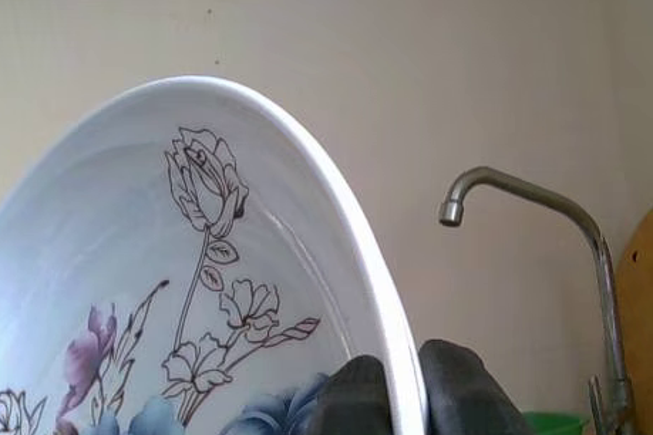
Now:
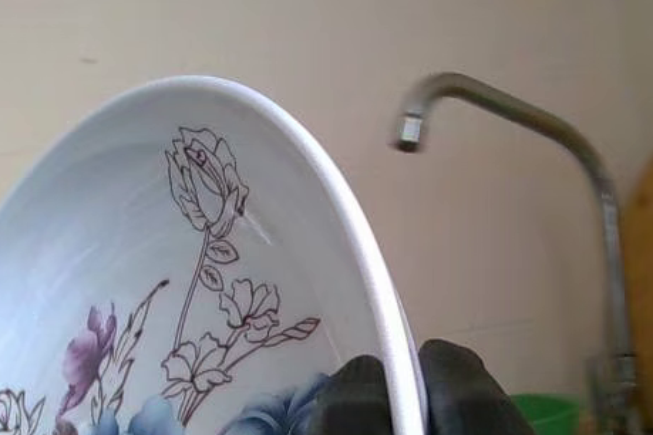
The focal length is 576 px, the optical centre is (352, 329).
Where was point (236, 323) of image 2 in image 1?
moved
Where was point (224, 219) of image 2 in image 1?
moved
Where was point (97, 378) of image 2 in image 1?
moved
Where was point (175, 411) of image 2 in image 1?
moved
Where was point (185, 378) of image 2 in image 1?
moved
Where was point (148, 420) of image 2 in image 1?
moved
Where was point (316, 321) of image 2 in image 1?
moved
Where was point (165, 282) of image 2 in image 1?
moved
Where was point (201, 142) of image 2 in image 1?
moved
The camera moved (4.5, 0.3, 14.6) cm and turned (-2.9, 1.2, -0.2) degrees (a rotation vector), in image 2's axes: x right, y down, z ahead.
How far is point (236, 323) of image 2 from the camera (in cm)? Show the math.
Match in image 1: it moved, so can't triangulate
Depth ~ 14.5 cm
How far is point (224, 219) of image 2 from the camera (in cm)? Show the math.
Match in image 1: it moved, so can't triangulate
Depth ~ 15.2 cm
